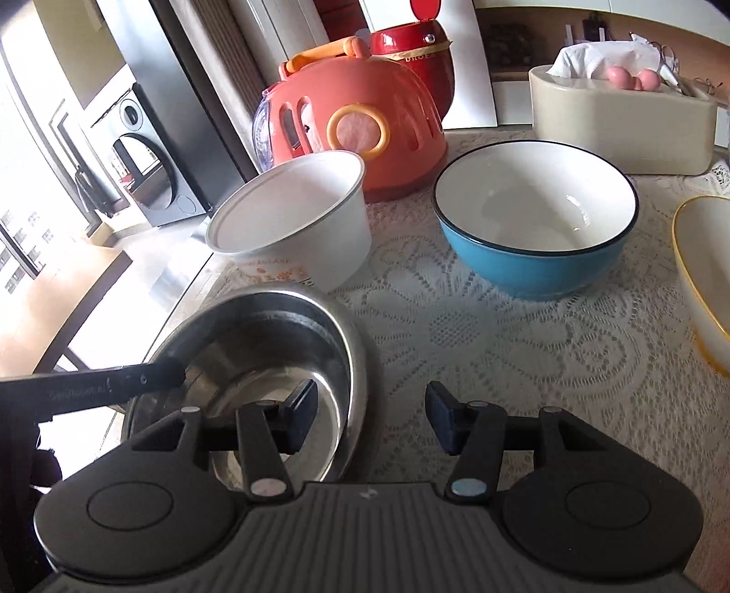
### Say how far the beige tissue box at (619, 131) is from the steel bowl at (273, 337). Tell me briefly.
approx 14.2 in

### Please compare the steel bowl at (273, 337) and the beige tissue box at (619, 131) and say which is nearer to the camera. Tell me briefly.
The steel bowl, it seems.

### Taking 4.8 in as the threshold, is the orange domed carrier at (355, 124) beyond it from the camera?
Yes.

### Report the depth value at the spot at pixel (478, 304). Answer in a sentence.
It's 9.2 in away.

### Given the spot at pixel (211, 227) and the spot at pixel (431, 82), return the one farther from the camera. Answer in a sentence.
The spot at pixel (431, 82) is the farther one.

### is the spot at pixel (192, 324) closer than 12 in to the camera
Yes.

